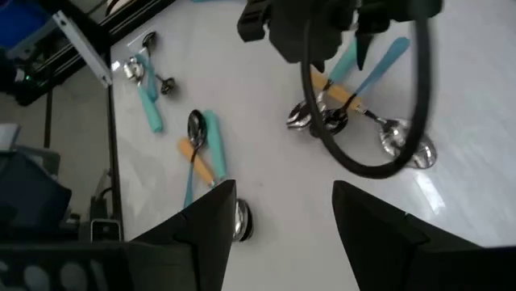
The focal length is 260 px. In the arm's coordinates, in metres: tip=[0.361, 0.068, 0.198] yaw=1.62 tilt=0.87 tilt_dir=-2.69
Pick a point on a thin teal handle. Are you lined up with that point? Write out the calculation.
Thin teal handle: pixel (398, 48)
Where the gripper would land if lowered vertically: (350, 235)
Offset right in the picture ≈ 0.086 m
Offset up in the picture ≈ 0.212 m
Picture right, in the arm's axes = (cos(yaw), sin(yaw)) = (cos(1.62), sin(1.62)) = (-0.049, 0.999)
Picture up, in the arm's axes = (-sin(yaw), cos(yaw)) = (-0.999, -0.049)
Move = offset right × picture right + offset up × picture up = 0.086 × (-0.049, 0.999) + 0.212 × (-0.999, -0.049) = (-0.216, 0.076) m
Target = tip + move = (0.361, 0.068) + (-0.216, 0.076) = (0.145, 0.144) m
Length of the move = √((-0.216)² + 0.076²) = 0.229 m
Lined up (within 0.02 m)? 0.229 ≥ 0.02, so no
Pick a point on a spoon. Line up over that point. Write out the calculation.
Spoon: pixel (197, 132)
Where the gripper would land if lowered vertically: (350, 235)
Offset right in the picture ≈ -0.186 m
Offset up in the picture ≈ 0.143 m
Picture right, in the arm's axes = (cos(yaw), sin(yaw)) = (cos(1.62), sin(1.62)) = (-0.049, 0.999)
Picture up, in the arm's axes = (-sin(yaw), cos(yaw)) = (-0.999, -0.049)
Move = offset right × picture right + offset up × picture up = -0.186 × (-0.049, 0.999) + 0.143 × (-0.999, -0.049) = (-0.134, -0.193) m
Target = tip + move = (0.361, 0.068) + (-0.134, -0.193) = (0.227, -0.125) m
Length of the move = √((-0.134)² + (-0.193)²) = 0.235 m
Lined up already (within 0.02 m)? 0.235 ≥ 0.02, so no
